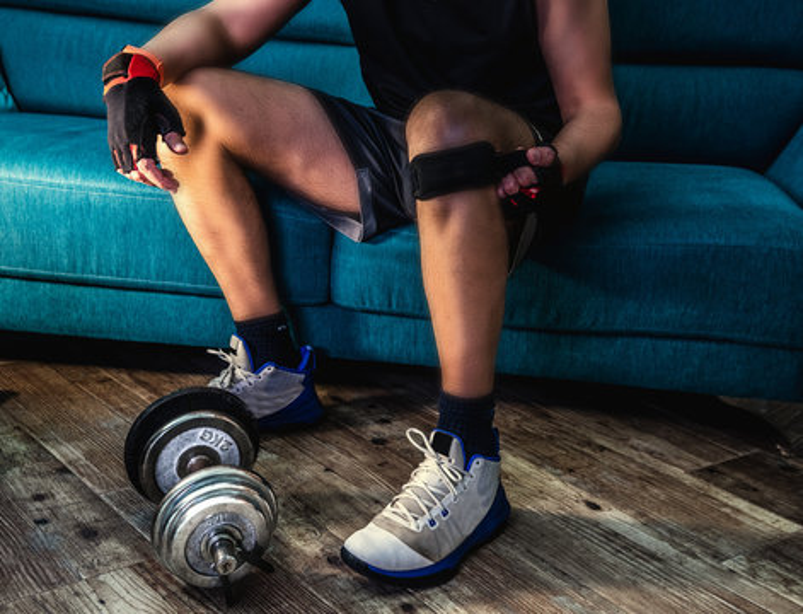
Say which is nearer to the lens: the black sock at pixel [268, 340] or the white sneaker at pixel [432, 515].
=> The white sneaker
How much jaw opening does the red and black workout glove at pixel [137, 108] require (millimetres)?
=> 99 mm
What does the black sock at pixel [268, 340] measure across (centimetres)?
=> 9.5 cm
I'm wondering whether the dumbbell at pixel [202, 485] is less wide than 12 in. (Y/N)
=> Y
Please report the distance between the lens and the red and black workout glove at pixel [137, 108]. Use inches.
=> 77.1 in
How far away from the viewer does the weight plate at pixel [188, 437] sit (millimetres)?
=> 1824 mm
